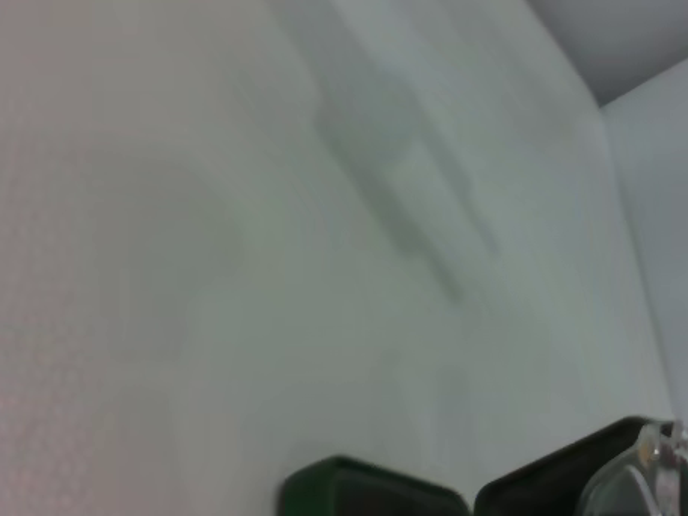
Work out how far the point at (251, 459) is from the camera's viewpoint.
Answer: 8.8 inches
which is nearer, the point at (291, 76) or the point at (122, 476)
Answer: The point at (122, 476)
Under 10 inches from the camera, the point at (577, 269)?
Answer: No
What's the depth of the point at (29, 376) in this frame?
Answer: 7.3 inches
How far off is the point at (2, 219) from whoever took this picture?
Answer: 7.8 inches
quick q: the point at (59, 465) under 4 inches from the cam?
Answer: No
